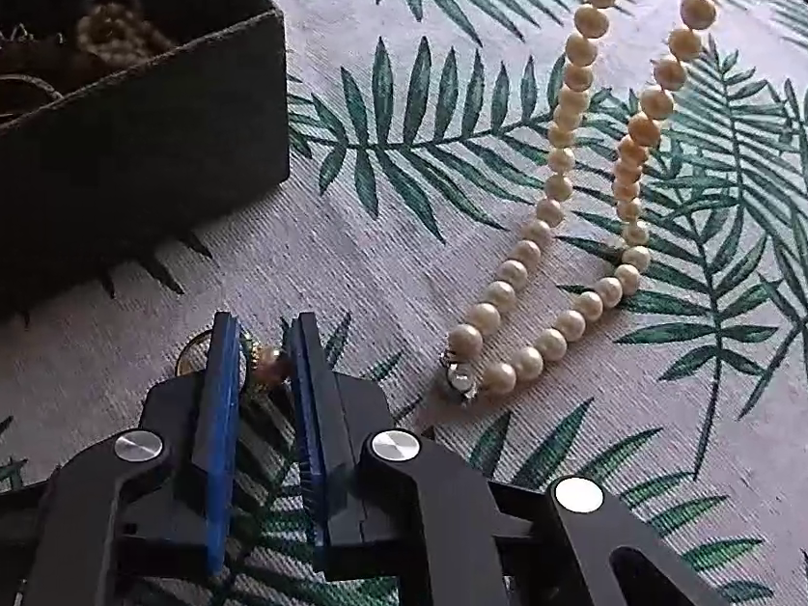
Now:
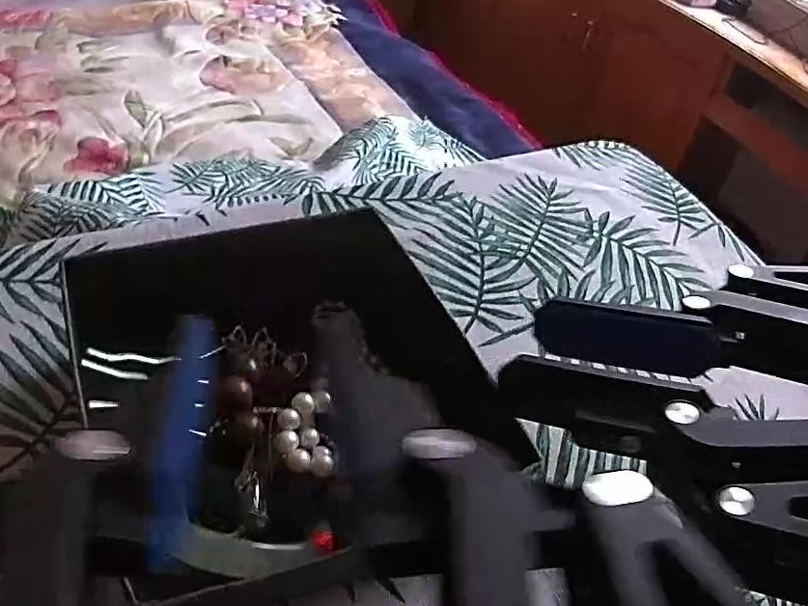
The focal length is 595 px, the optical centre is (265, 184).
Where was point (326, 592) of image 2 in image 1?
[76, 290]
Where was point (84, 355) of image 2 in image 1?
out of view
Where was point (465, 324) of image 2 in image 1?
out of view
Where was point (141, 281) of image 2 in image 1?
out of view
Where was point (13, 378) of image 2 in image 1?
out of view
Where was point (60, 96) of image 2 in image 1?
out of view
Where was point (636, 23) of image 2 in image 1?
out of view
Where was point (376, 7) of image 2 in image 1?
out of view
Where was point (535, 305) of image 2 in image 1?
out of view
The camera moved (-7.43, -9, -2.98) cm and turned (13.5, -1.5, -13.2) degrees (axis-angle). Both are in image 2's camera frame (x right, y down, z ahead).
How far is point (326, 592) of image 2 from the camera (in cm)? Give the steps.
Same point in image 1: (76, 290)
Lens distortion: too large to triangulate
Depth by eye ≈ 16.7 cm
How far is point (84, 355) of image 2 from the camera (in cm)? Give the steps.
Same point in image 1: out of view, so can't triangulate
Depth by eye ≈ 18.5 cm
